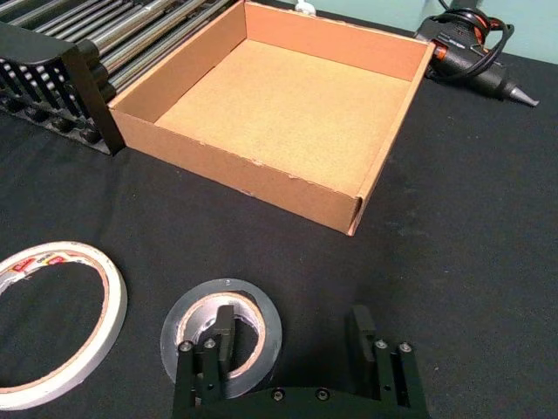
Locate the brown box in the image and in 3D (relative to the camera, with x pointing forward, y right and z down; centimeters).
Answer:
[262, 179], at (22.6, -1.2, -2.3)

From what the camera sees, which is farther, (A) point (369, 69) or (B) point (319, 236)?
(A) point (369, 69)

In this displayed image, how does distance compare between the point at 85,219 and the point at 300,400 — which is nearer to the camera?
the point at 300,400

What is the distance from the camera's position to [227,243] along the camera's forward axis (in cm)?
22.6

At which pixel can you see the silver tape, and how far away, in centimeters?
[262, 315], 18.1 centimeters

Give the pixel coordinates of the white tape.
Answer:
[61, 327]

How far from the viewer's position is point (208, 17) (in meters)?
0.33

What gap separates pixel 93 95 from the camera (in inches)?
9.29

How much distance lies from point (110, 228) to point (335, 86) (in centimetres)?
23.3

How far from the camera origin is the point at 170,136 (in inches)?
9.51

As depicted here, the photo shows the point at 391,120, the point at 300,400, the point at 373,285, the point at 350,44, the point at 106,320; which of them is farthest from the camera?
the point at 350,44

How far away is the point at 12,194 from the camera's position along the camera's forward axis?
25.3 cm

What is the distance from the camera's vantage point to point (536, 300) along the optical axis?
0.654 ft

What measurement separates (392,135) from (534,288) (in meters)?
0.13

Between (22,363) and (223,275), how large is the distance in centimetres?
11.6

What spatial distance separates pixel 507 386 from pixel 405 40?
27.9 centimetres

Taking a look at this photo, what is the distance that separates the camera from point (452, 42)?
12.07 inches

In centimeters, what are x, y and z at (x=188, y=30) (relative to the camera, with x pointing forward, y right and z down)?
(31.1, -8.4, -16.9)

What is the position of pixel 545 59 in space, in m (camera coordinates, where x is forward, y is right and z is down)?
(0.358, 0.278, -0.163)

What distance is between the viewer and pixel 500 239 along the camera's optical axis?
0.23 meters

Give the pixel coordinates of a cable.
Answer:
[508,35]
